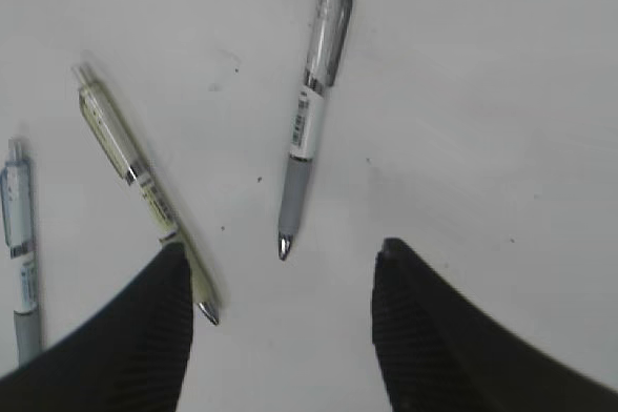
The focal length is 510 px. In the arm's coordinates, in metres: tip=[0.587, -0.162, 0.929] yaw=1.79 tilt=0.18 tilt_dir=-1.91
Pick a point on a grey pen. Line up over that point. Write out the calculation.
Grey pen: at (334, 4)
Where the gripper would land: (315, 114)
Offset right in the picture ~ 0.007 m
Offset up in the picture ~ 0.049 m
Picture right, in the arm's axes = (cos(yaw), sin(yaw)) = (cos(1.79), sin(1.79)) = (-0.217, 0.976)
Picture up, in the arm's axes = (-sin(yaw), cos(yaw)) = (-0.976, -0.217)
Move = offset right * picture right + offset up * picture up = 0.007 * (-0.217, 0.976) + 0.049 * (-0.976, -0.217) = (-0.049, -0.004) m
Goal = tip + move = (0.587, -0.162) + (-0.049, -0.004) = (0.538, -0.166) m
Distance to move = sqrt((-0.049)**2 + (-0.004)**2) = 0.049 m
Lined up already (within 0.02 m)? 0.049 >= 0.02, so no
